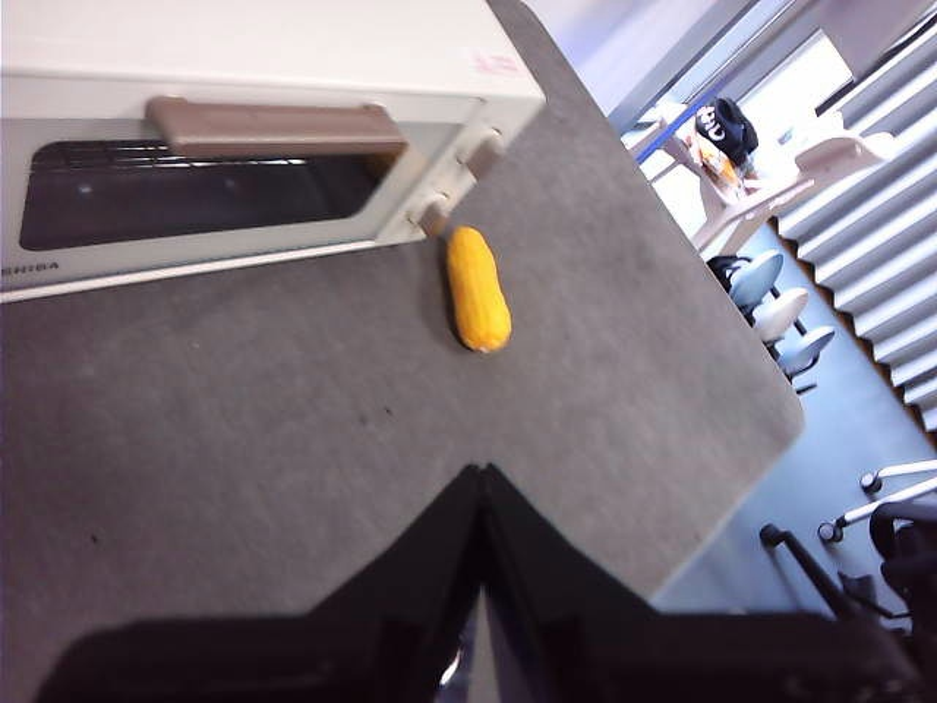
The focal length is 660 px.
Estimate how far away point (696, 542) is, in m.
0.649
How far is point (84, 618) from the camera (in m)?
0.351
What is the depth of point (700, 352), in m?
0.829
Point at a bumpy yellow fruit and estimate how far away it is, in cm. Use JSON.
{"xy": [483, 315], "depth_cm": 57.7}
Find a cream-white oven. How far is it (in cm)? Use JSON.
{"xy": [186, 135], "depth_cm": 29.8}
